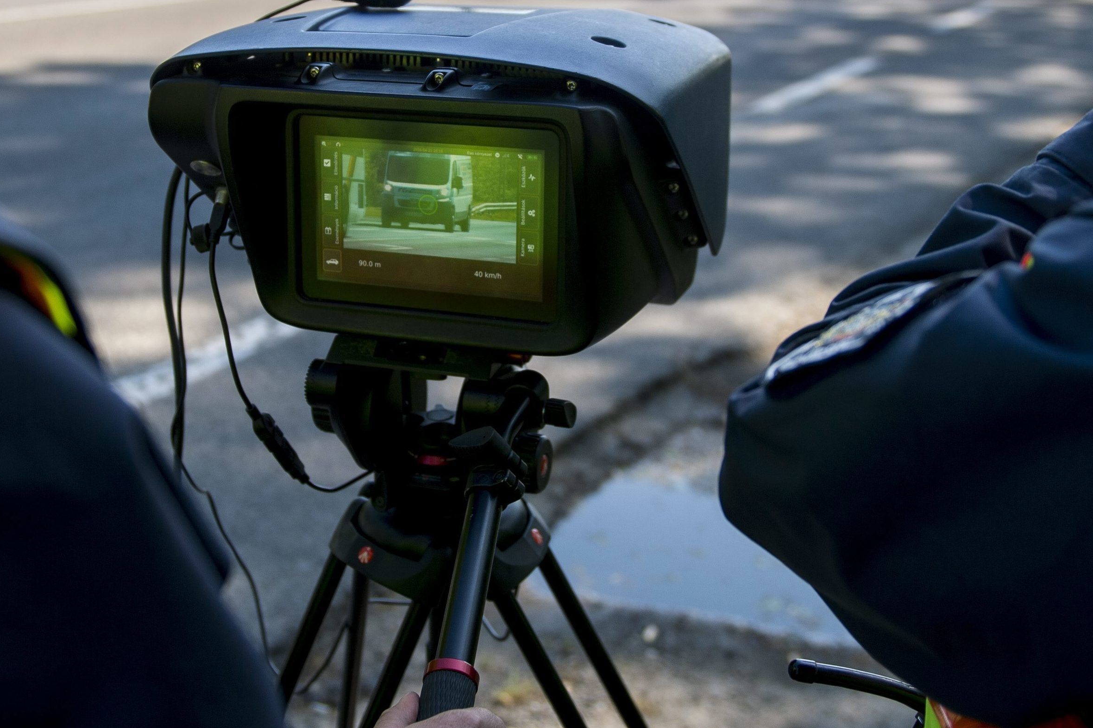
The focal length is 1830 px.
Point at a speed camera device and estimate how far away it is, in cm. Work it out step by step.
Position in the image: (448, 279)
Edges: (441, 9), (461, 704)
Size in the image = sqrt((461 - 441)^2 + (704 - 9)^2) = 695 px
Physical size ≈ 43.5 cm
Distance from the camera = focal length * physical size / size in the image = 1830 * 43.5 / 695 = 114.5 cm
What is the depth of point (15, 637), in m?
0.829
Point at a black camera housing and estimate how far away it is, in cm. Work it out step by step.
Position in the image: (466, 88)
Edges: (154, 128), (727, 177)
Size in the image = sqrt((727 - 154)^2 + (177 - 128)^2) = 575 px
Physical size ≈ 35.4 cm
Distance from the camera = focal length * physical size / size in the image = 1830 * 35.4 / 575 = 112.7 cm
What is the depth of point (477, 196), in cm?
113.6
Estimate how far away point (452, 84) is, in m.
1.109
